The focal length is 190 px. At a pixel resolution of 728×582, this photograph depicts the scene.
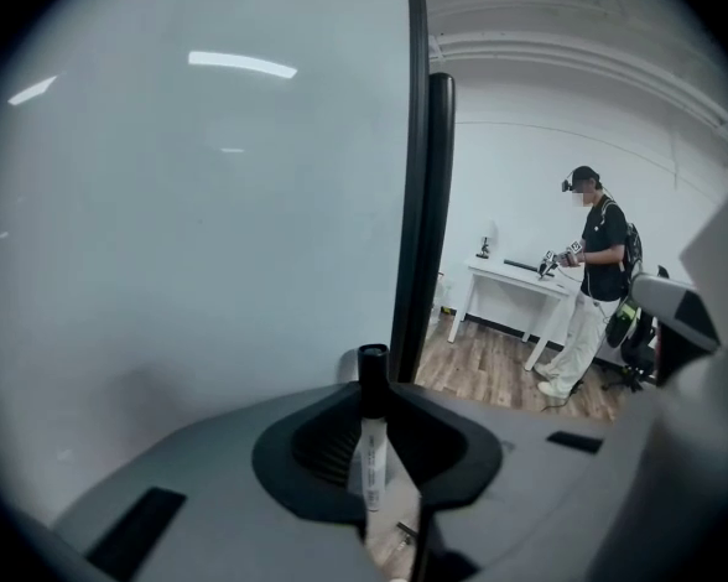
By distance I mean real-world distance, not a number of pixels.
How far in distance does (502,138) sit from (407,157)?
7.593 ft

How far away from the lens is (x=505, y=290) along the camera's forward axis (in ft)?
5.637

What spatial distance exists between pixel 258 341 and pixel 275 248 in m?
0.037

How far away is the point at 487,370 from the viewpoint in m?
1.299

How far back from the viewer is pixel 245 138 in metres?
0.043

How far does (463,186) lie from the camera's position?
1.693m

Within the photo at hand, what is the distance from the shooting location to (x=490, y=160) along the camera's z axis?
143.9cm

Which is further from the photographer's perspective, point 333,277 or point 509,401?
point 509,401

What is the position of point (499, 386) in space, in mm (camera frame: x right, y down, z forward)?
(1020, 732, 1128)

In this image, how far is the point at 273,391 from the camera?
9.5 centimetres

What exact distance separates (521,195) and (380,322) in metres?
2.180

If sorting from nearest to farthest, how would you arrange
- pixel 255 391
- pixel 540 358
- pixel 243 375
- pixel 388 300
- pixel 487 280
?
pixel 243 375
pixel 255 391
pixel 388 300
pixel 540 358
pixel 487 280

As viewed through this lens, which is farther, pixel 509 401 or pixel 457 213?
pixel 457 213

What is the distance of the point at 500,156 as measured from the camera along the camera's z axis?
136.6 centimetres

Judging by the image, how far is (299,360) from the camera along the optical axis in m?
0.086

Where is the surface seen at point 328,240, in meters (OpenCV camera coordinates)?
(-0.015, -0.022, 0.080)

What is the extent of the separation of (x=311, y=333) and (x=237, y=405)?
5.8 centimetres

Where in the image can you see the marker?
(369, 461)
